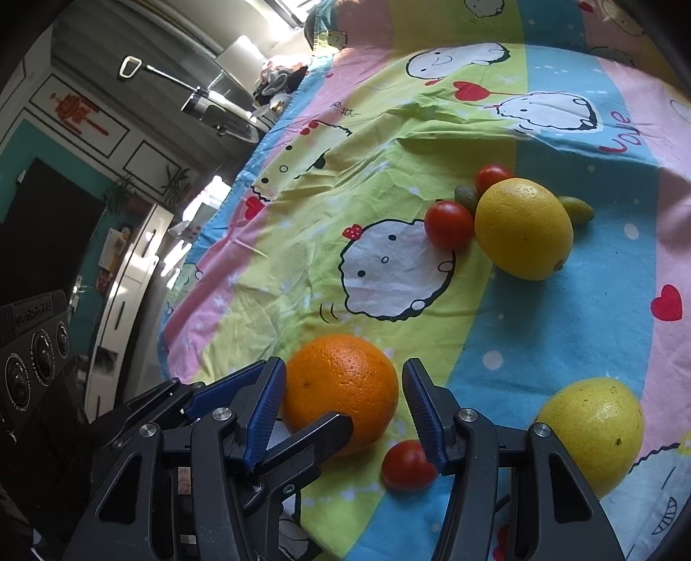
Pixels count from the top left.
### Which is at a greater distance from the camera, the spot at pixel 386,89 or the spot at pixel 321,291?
spot at pixel 386,89

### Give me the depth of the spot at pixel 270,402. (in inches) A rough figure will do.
4

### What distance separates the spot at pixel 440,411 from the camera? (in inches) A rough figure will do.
3

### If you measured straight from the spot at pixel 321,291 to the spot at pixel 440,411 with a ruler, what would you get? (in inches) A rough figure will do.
4

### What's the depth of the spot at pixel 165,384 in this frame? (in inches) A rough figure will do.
5

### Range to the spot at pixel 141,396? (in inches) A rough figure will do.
5

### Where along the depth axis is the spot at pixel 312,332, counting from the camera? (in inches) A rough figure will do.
6

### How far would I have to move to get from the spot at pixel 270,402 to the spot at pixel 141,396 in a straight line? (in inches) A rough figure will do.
4

